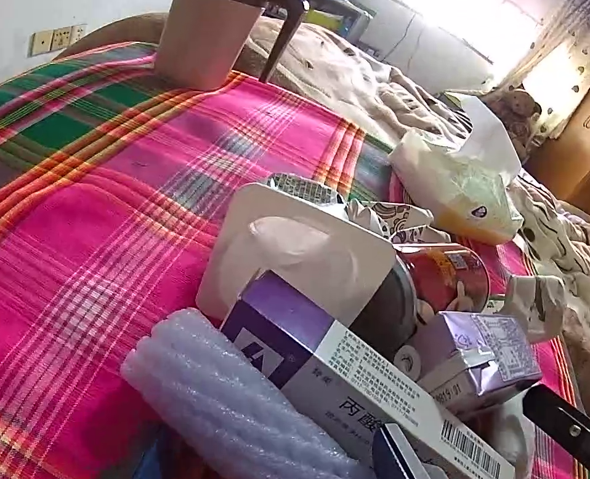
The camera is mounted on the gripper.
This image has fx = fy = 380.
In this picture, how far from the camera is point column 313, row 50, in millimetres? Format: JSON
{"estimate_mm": 833}
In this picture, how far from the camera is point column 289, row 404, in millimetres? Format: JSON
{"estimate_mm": 106}
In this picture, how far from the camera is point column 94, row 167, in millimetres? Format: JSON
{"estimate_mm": 185}
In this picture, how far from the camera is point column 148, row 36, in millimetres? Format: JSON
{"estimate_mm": 522}
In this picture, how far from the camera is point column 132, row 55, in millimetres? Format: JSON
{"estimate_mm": 333}
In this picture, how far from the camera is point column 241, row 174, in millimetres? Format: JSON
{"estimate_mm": 236}
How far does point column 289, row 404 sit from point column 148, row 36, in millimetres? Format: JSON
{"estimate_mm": 615}
